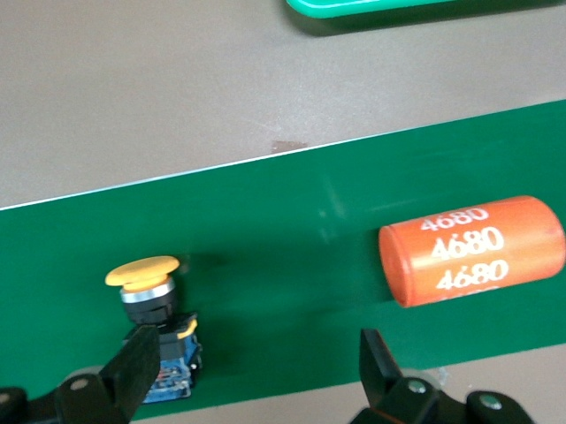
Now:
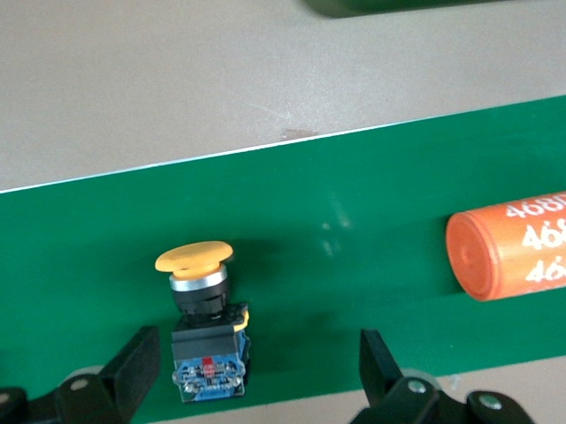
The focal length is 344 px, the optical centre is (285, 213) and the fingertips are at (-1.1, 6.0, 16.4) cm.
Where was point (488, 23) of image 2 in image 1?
[464, 37]
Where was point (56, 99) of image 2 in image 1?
[63, 118]
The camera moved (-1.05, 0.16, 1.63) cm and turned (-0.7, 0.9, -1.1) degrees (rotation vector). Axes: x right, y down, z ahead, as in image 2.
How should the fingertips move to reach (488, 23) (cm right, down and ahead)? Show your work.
In image 1: (464, 37)
Lens distortion: small
Corrected for the turn = (464, 37) rotated by (0.7, -0.9, 1.1) degrees = (462, 37)
Shift in x = 462 - 488 = -26 px
Pixels from centre = 462 - 285 = 177 px
Depth = (focal length * move right - pixels from centre * move ahead) / shift = (344 * (-1.05) - 177 * 1.63) / (-26) = (-361.2 - 288.51) / (-26) = -649.71 / (-26) = 25.0 cm
Right of the camera ~ 15.0 cm
Down from the camera ~ -14.0 cm
From the fingertips = (right, down, depth) - fingertips = (15.0, -14.0, 25.0) - (-1.1, 6.0, 16.4) = (16.1, -20.0, 8.6) cm
Between the fingers? no
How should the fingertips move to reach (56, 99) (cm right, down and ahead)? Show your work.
In image 1: (63, 118)
Lens distortion: small
Corrected for the turn = (63, 118) rotated by (0.7, -0.9, 1.1) degrees = (56, 108)
Shift in y = 108 - 99 = 9 px, too small to triangulate
Estimated depth ~ 25.0 cm
Right of the camera ~ -16.9 cm
Down from the camera ~ -8.4 cm
From the fingertips = (right, down, depth) - fingertips = (-16.9, -8.4, 25.0) - (-1.1, 6.0, 16.4) = (-15.8, -14.4, 8.6) cm
Between the fingers? no
